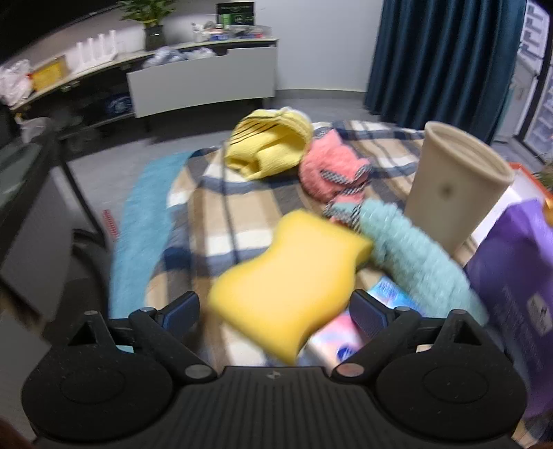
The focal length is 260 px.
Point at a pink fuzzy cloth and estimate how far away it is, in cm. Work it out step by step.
Position in the image: (325, 173)
Edge pixels: (305, 154), (365, 186)
Span in pixels = sqrt((365 - 305)**2 + (186 - 154)**2) = 68 px
Physical span ~ 5.3 cm
Distance = focal length * physical span / span in pixels = 260 * 5.3 / 68 = 20.3 cm
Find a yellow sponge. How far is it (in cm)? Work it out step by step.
Position in the image: (290, 280)
Edge pixels: (265, 251), (335, 316)
Span in pixels = sqrt((335 - 265)**2 + (316 - 251)**2) = 96 px
Physical span ~ 5.2 cm
Distance = focal length * physical span / span in pixels = 260 * 5.2 / 96 = 14.1 cm
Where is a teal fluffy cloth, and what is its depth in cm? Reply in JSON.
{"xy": [411, 256], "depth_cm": 13.1}
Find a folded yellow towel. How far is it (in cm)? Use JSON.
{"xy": [270, 145], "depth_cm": 20.7}
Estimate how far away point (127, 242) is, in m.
0.172
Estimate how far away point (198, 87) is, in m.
0.750
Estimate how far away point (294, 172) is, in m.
0.227
